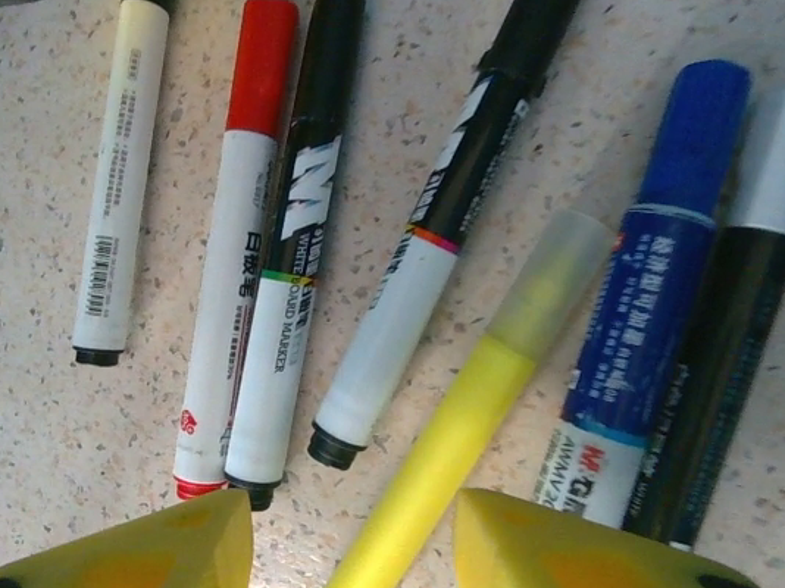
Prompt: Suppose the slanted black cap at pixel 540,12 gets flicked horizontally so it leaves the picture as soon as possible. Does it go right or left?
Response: Right.

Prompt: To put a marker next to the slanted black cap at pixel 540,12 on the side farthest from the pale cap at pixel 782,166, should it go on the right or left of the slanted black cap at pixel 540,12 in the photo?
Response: Left.

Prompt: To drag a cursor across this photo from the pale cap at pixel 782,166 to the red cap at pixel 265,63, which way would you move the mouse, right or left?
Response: Left.

